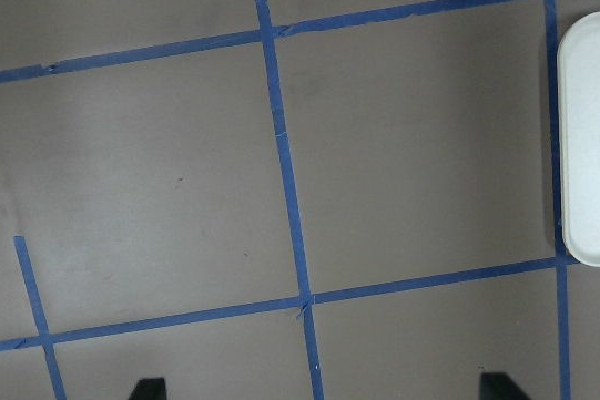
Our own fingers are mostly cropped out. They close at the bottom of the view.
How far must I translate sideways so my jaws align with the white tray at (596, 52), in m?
Right: 0.256m

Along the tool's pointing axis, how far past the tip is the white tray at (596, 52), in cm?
29.9cm

